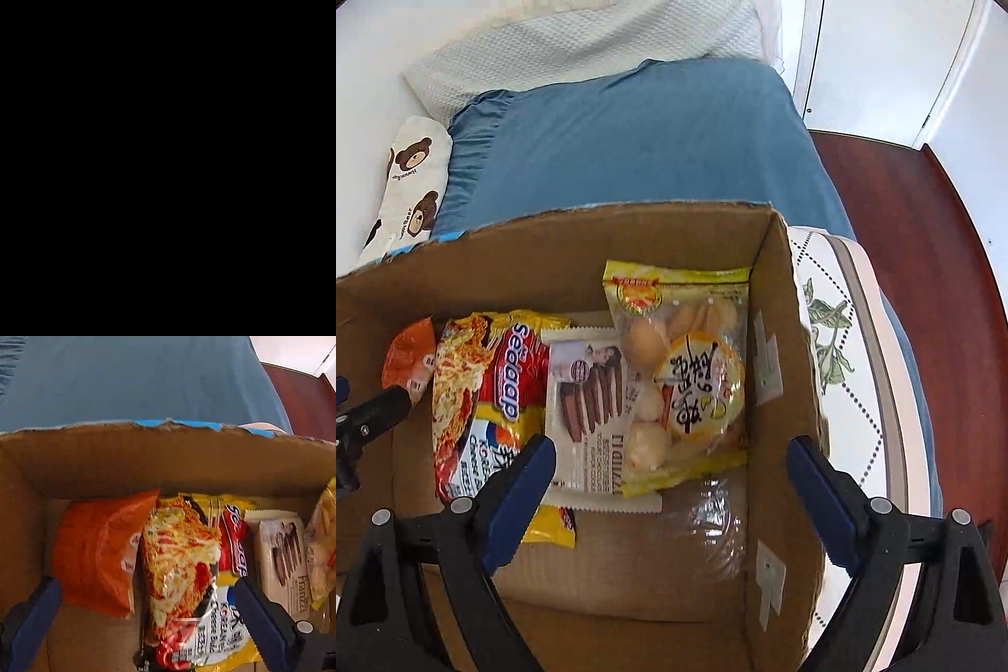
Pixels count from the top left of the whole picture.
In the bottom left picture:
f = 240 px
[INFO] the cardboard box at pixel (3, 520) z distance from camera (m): 0.121
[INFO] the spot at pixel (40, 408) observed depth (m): 0.637
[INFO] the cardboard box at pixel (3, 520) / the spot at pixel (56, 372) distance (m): 0.806
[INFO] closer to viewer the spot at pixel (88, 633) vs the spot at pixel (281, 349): spot at pixel (88, 633)
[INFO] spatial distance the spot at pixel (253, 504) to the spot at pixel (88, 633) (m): 0.187
